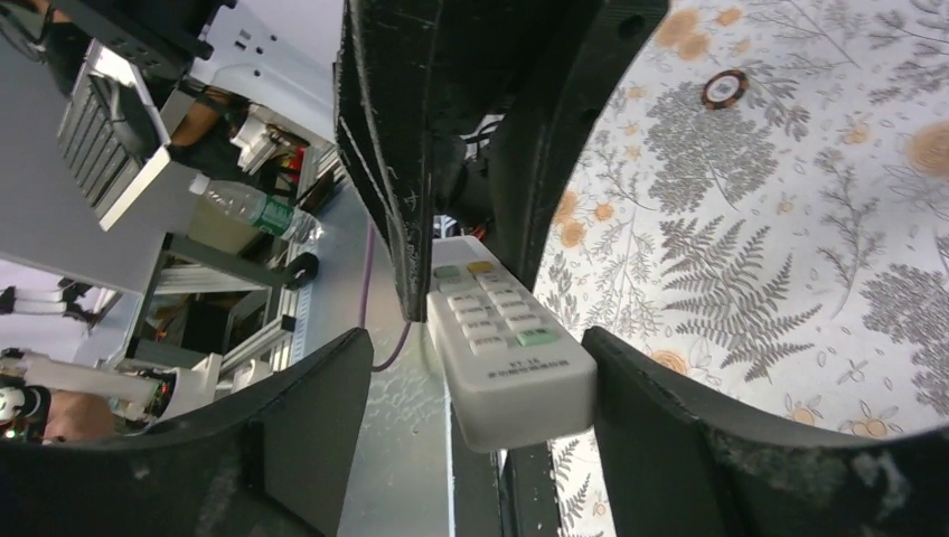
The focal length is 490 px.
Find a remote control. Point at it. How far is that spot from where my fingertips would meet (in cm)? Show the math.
Where the fingertips would meet: at (476, 333), depth ≈ 14.9 cm
Remote control: at (505, 369), depth ≈ 11.9 cm
Forward = object depth − fingertip depth = 11.9 − 14.9 = -3.0 cm
Right of the fingertips ≈ 0.7 cm
Down from the fingertips ≈ 0.5 cm
Distance = √(forward² + right² + down²) = √((-3.0)² + 0.7² + 0.5²) = 3.1 cm
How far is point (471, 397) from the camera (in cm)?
11.3
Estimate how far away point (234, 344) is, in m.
2.63
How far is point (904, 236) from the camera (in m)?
0.31
